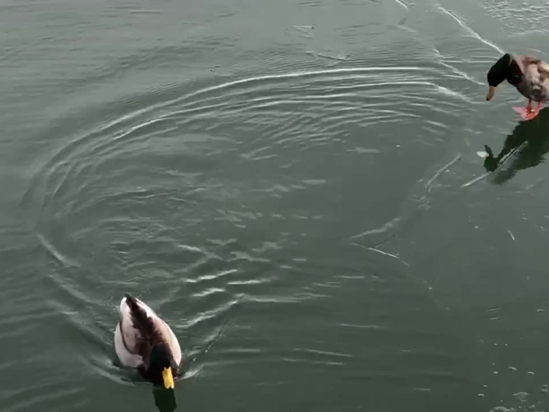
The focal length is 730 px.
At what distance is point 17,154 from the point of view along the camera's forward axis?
8.02 meters

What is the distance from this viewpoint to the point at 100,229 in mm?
6843

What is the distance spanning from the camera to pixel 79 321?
590 centimetres

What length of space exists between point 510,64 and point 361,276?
360 centimetres

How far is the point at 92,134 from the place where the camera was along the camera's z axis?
325 inches

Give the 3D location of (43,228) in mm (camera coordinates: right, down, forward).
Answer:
(-2215, 211, 6920)

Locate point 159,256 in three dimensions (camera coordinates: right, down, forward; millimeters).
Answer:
(-1029, 452, 6484)

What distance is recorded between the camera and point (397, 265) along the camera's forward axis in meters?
6.28

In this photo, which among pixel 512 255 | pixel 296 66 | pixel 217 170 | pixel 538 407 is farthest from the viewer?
pixel 296 66

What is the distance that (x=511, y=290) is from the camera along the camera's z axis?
6057mm

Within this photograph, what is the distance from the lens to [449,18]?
33.9 feet

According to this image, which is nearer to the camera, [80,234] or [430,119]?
[80,234]

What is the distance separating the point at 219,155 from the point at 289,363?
3.00 meters

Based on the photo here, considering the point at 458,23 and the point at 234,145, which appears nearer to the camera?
the point at 234,145

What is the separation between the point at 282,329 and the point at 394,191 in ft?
6.86

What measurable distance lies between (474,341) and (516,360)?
32 cm

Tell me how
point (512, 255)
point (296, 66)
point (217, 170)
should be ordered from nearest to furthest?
point (512, 255) < point (217, 170) < point (296, 66)

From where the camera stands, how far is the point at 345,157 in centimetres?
773

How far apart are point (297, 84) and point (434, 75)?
1.69 m

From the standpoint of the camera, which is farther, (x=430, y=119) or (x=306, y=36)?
(x=306, y=36)

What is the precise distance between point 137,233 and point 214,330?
4.86 feet

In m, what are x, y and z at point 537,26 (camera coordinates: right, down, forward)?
(3.58, -2.45, 10.12)

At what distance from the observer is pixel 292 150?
7880 millimetres
